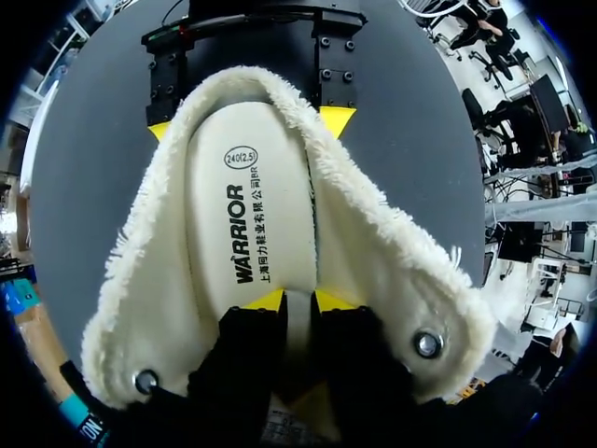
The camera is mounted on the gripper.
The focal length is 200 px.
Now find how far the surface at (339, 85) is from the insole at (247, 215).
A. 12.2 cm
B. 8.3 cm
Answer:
B
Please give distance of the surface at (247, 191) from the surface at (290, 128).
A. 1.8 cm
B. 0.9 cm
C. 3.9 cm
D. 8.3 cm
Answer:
C
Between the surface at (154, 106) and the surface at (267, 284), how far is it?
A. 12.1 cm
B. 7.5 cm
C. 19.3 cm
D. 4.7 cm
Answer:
A
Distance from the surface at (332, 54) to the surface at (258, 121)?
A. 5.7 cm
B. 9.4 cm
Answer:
A
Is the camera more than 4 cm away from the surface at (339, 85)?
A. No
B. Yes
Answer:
B
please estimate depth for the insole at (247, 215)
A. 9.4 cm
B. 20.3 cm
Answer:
A
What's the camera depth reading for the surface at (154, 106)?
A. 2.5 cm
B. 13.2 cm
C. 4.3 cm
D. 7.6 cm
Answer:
D
